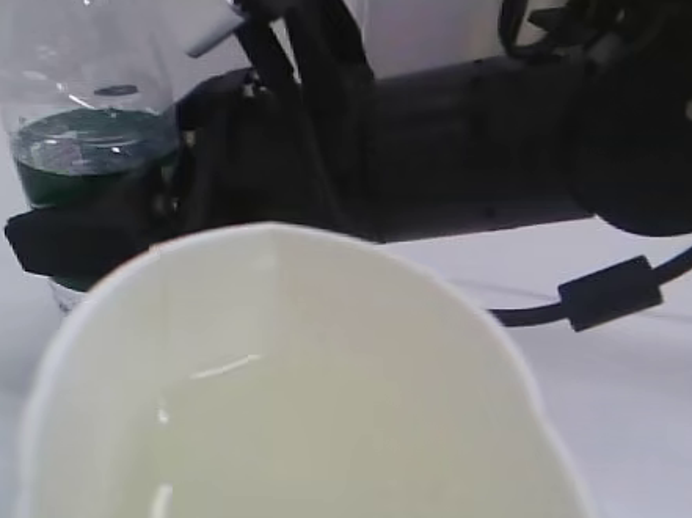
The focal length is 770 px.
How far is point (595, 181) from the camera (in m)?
0.216
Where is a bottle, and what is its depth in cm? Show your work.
Position in the image: (82, 88)
Edge pixels: (1, 102), (160, 60)
Size in pixels = √((160 − 1)² + (102 − 60)²) = 164 px
Actual size ≈ 5.3 cm
Distance = focal length × actual size / size in pixels = 770 × 5.3 / 164 = 24.9 cm
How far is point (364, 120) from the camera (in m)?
0.227
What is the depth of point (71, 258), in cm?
24.8
